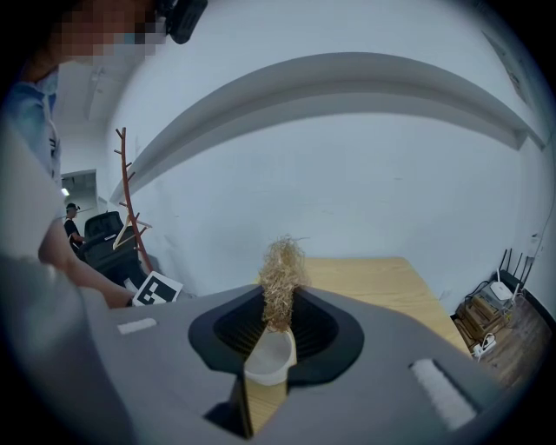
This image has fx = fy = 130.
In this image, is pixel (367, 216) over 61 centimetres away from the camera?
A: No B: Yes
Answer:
A
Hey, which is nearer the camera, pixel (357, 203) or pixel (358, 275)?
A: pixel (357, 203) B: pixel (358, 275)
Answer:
B
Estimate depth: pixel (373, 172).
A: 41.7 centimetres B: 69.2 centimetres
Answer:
A
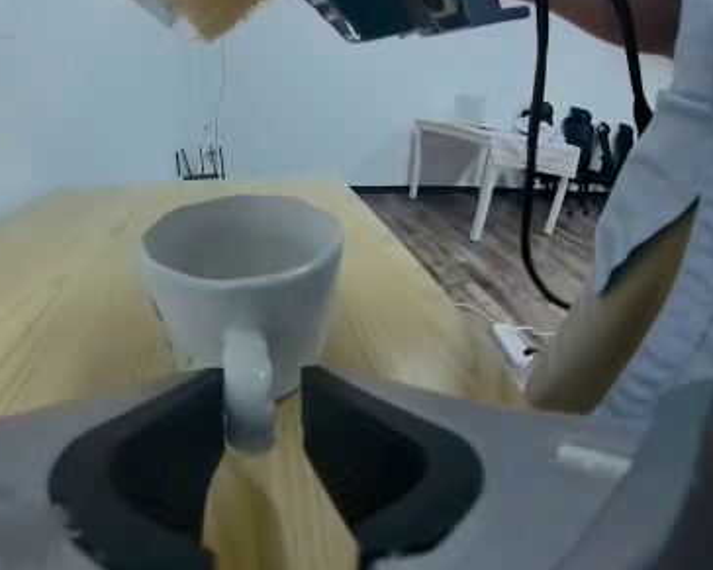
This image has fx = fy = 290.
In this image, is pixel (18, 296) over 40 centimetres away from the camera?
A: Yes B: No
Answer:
B
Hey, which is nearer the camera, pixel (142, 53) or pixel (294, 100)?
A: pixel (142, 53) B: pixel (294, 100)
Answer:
A
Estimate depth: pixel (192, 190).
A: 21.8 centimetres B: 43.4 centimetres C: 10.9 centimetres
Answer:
B
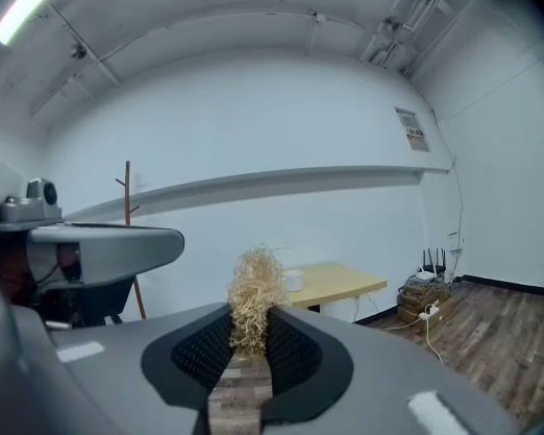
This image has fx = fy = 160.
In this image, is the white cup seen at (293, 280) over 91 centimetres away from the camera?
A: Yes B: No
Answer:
B
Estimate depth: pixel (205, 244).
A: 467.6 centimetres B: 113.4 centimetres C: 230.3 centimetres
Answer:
B
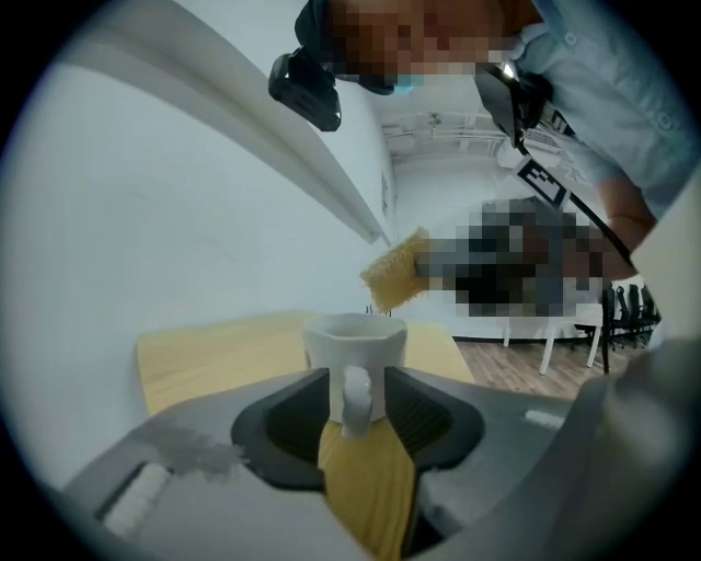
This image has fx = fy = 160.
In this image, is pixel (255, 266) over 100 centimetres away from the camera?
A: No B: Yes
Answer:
A
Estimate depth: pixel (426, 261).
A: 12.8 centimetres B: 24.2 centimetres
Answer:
A
